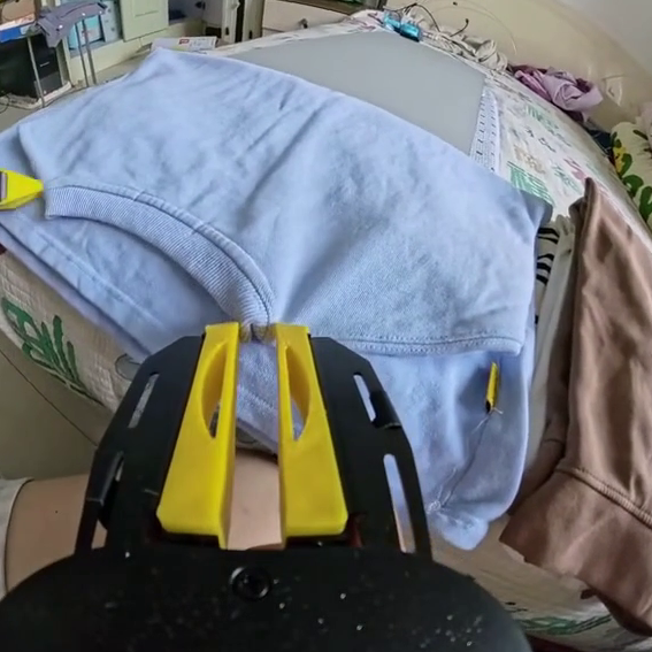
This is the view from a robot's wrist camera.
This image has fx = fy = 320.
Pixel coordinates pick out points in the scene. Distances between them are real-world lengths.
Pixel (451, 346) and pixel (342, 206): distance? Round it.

around 17 centimeters

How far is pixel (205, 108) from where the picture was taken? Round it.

around 35 centimeters

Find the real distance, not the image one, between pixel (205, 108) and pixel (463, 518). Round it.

around 54 centimeters

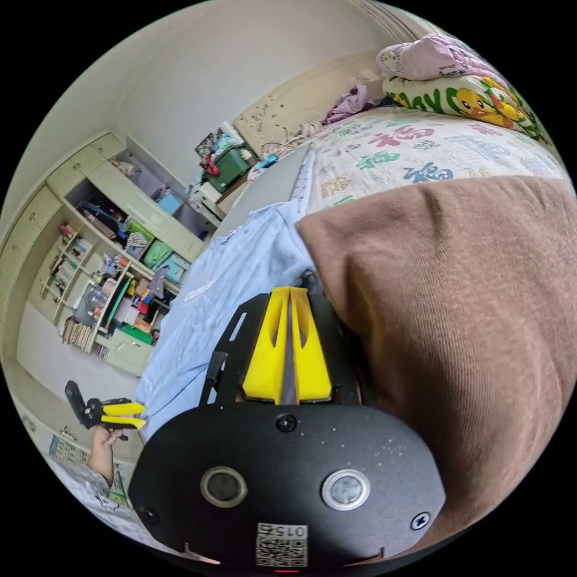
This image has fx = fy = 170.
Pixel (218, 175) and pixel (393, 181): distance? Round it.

around 296 centimeters

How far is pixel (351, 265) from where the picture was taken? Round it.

around 13 centimeters

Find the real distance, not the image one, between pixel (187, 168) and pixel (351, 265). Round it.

around 400 centimeters

